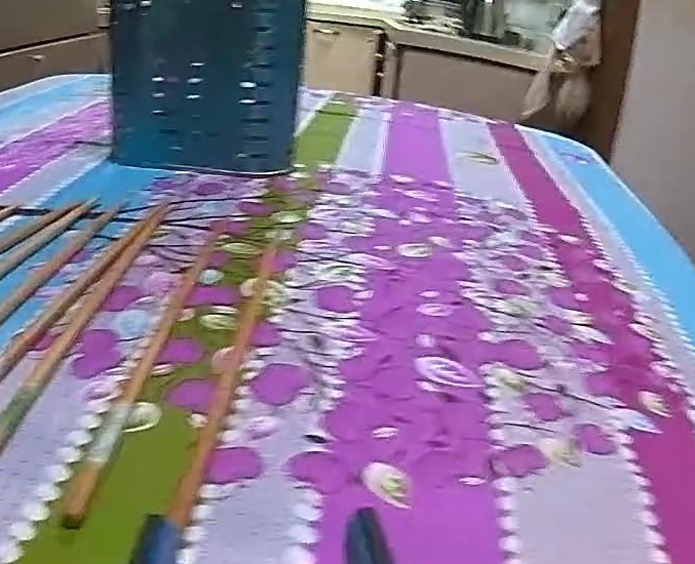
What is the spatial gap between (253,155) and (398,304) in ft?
0.660

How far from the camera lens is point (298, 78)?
449mm

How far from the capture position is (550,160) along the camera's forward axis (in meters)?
0.670

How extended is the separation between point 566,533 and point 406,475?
59 mm

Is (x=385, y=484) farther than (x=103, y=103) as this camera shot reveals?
No

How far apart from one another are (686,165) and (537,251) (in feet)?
4.746

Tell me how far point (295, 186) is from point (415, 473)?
0.289 metres

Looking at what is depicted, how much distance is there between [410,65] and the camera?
1.769 metres

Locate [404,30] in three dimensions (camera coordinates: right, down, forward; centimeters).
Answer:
(18.1, -73.4, 172.3)

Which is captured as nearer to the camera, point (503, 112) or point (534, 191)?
point (534, 191)

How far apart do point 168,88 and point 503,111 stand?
1542 millimetres

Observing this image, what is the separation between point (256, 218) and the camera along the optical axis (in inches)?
15.17

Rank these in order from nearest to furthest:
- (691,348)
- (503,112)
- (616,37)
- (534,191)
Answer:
(691,348), (534,191), (616,37), (503,112)

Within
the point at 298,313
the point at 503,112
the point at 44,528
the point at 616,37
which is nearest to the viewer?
the point at 44,528

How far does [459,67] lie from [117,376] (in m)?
1.727

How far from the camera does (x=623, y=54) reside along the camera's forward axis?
1448 millimetres

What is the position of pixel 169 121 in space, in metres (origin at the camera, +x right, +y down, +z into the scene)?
(-0.128, -0.123, 0.446)

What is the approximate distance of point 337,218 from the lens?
0.400 meters

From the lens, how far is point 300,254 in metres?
0.346

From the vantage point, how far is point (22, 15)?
3.453 ft

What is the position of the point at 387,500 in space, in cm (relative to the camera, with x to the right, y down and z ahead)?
(1.4, 6.9, 19.1)

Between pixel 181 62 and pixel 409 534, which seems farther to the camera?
pixel 181 62

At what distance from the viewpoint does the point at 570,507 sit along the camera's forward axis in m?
0.199
